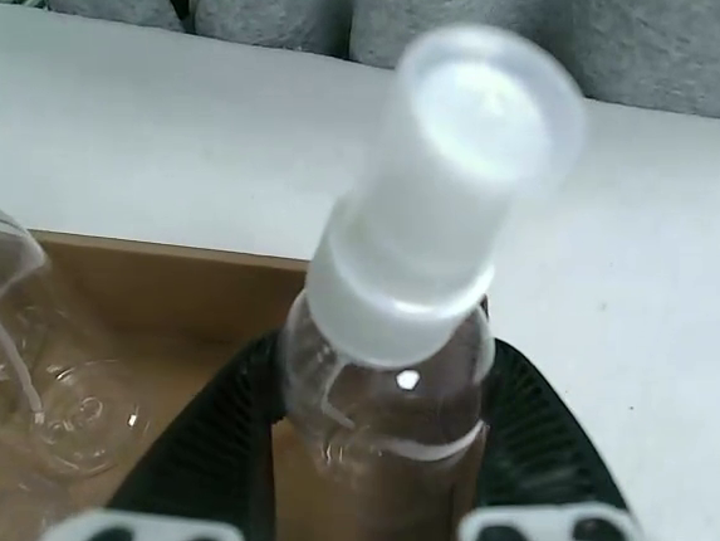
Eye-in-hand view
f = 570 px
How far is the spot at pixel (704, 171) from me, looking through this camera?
Maybe 0.240 m.
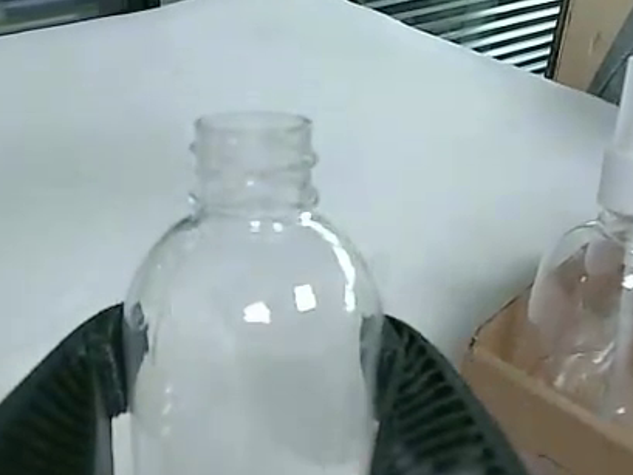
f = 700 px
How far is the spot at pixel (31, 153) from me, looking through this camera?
Maybe 0.417 m.
